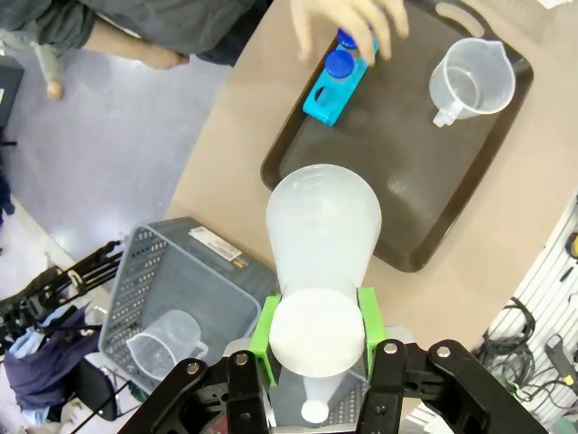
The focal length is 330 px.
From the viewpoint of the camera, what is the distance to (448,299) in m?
0.492

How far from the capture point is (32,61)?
5.322 ft

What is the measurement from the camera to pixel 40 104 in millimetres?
1668

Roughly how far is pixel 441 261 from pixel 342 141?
0.244 metres

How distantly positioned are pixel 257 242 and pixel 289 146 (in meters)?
0.165

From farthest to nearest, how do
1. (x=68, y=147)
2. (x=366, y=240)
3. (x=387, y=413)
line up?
1. (x=68, y=147)
2. (x=366, y=240)
3. (x=387, y=413)

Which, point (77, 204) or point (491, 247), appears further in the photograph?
point (77, 204)

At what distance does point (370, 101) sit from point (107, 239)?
1.775m

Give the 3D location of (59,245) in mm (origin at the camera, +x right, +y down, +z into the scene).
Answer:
(-1583, 158, 1845)

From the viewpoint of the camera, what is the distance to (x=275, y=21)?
0.459 m

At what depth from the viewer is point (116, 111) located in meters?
1.550

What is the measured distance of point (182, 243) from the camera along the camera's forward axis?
0.451 meters

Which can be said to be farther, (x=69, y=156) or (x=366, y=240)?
(x=69, y=156)

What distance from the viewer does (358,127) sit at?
18.34 inches

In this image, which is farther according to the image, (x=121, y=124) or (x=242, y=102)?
(x=121, y=124)

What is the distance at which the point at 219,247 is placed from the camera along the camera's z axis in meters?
0.508

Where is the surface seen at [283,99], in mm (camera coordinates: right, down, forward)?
(-12, -189, 485)

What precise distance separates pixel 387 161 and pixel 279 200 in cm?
30.8

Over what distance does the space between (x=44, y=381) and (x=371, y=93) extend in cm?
197.9

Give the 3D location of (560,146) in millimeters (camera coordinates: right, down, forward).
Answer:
(445, -126, 400)

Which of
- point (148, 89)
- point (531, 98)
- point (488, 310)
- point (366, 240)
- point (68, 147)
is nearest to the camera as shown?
point (366, 240)

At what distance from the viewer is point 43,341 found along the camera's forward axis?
1329mm

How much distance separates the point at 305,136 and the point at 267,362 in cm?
41.7
